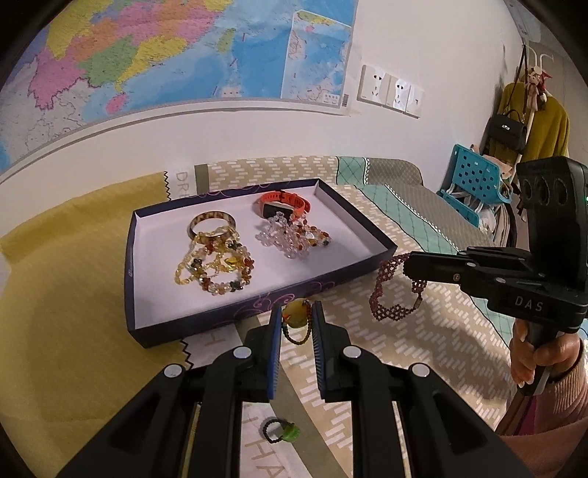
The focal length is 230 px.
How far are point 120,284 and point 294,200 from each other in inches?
10.55

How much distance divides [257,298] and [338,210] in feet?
0.707

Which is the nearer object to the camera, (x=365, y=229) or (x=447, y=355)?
(x=447, y=355)

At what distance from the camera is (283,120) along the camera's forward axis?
36.1 cm

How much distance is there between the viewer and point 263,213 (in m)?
0.305

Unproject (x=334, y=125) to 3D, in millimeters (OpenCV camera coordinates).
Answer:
(83, -269, 414)

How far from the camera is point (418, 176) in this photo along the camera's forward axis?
1.863 ft

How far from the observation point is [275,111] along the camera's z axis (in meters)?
0.343

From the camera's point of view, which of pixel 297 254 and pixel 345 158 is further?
pixel 345 158

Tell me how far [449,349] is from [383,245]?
156 millimetres

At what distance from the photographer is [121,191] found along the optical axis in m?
0.273

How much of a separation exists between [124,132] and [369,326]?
1.404 ft

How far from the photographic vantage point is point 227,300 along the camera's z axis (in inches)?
8.12

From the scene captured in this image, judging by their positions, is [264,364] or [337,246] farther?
[337,246]

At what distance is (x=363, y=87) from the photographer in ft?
1.206

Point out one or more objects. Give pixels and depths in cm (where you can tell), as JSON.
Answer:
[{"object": "orange watch", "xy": [283, 204]}, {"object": "amber bangle", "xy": [212, 223]}, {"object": "blue crate", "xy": [474, 180], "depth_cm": 64.3}, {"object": "yellow-green pendant", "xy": [294, 317], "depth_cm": 12.3}, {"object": "small green ring", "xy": [283, 431]}, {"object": "yellow blanket", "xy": [55, 313]}]

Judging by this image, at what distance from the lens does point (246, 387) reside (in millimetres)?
67

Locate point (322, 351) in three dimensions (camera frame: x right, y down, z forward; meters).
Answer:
(0.011, 0.038, 0.082)
